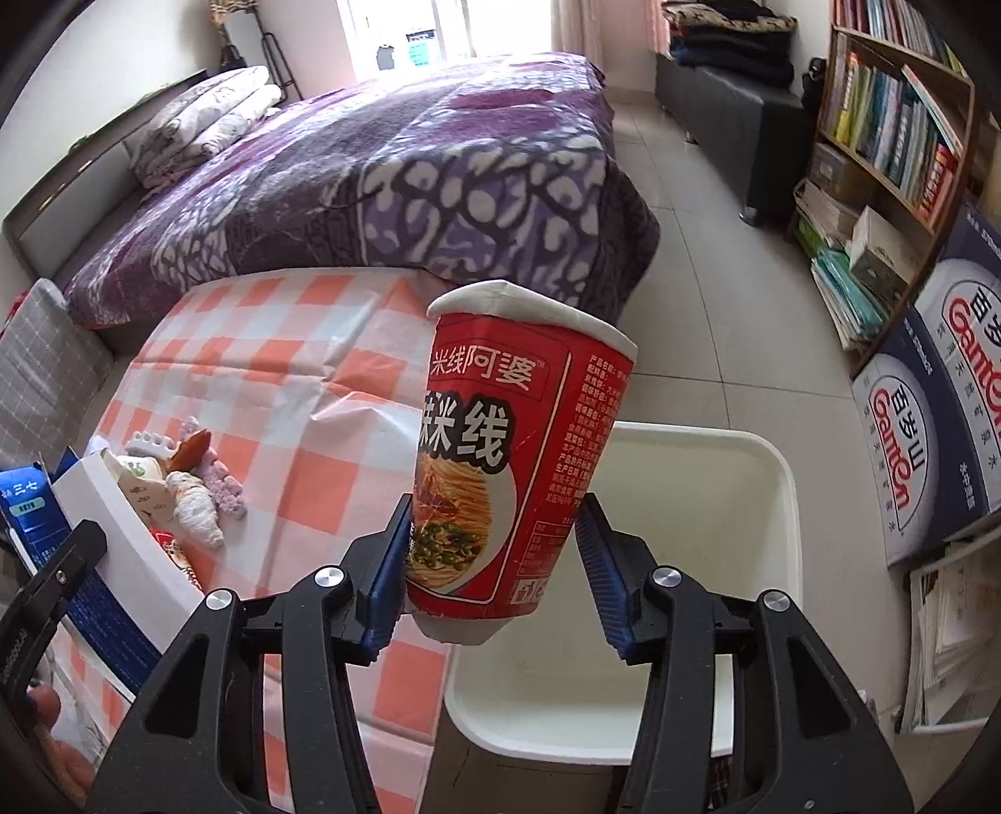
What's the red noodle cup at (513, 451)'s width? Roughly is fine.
~5 cm

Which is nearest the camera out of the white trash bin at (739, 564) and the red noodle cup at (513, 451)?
the red noodle cup

